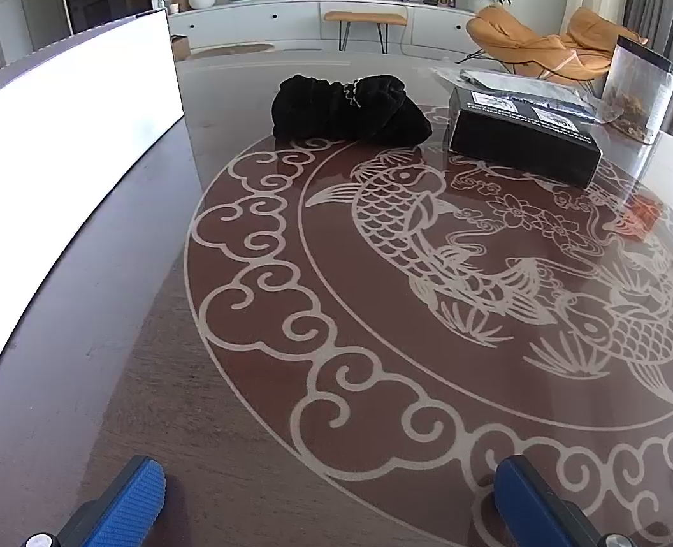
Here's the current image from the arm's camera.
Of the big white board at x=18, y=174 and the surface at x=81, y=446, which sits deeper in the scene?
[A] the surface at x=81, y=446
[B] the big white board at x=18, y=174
B

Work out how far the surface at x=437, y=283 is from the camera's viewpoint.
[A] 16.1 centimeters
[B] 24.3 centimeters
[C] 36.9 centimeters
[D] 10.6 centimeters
A

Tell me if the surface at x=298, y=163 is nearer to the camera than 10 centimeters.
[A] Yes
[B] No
B

